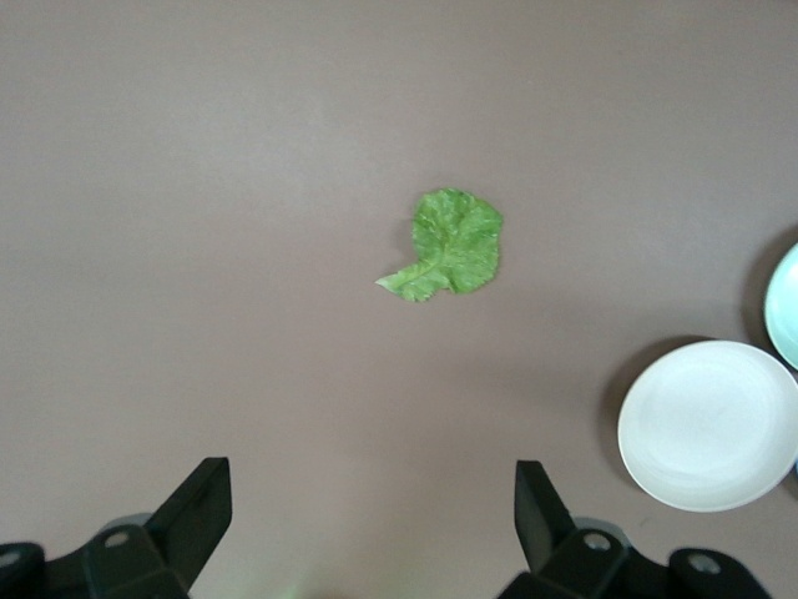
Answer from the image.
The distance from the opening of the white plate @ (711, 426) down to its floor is 18 millimetres.
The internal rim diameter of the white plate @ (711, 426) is 215 millimetres.
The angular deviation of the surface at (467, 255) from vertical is 88 degrees.
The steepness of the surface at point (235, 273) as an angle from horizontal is 0 degrees.
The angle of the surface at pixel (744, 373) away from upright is 77 degrees.
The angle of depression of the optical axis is 80 degrees.
